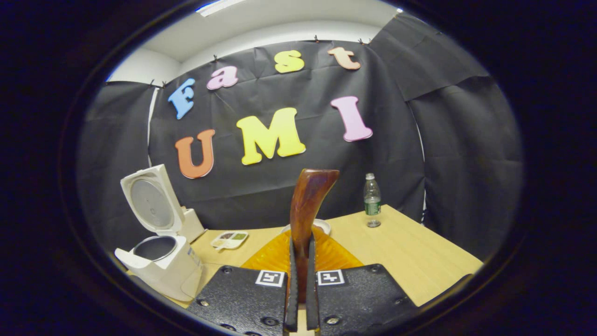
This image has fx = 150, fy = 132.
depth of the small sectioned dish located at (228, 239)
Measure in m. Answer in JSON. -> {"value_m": 0.550}
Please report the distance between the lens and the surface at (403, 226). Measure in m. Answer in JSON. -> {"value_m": 0.418}
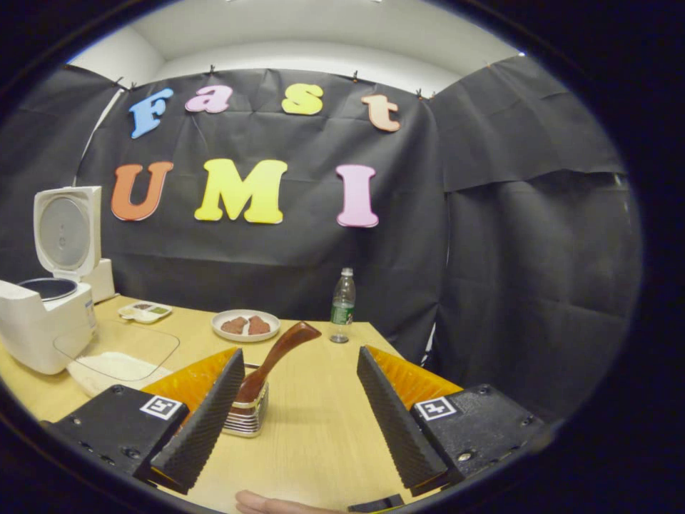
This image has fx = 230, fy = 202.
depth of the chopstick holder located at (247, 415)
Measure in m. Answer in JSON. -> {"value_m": 0.195}
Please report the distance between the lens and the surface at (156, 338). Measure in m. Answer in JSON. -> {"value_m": 0.392}
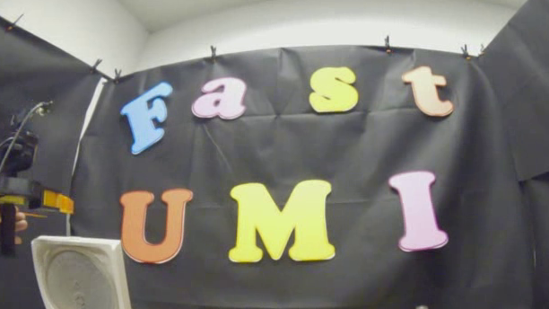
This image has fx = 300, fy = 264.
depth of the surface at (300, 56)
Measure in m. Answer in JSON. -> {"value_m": 1.210}
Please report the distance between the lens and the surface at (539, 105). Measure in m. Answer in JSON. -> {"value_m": 0.665}
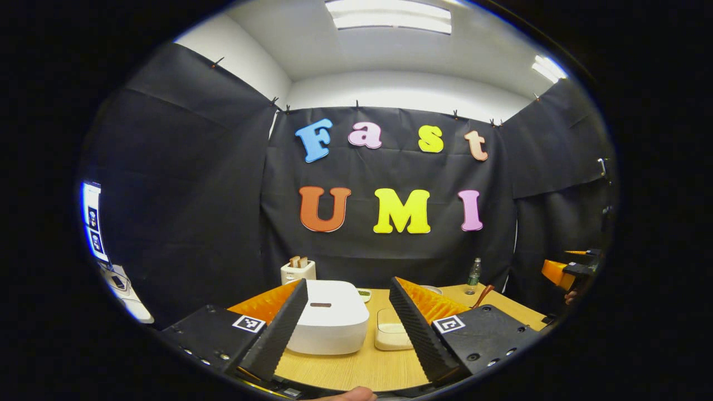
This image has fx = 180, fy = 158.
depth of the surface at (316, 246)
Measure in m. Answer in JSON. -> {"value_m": 1.013}
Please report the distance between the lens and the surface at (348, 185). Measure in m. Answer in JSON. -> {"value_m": 1.086}
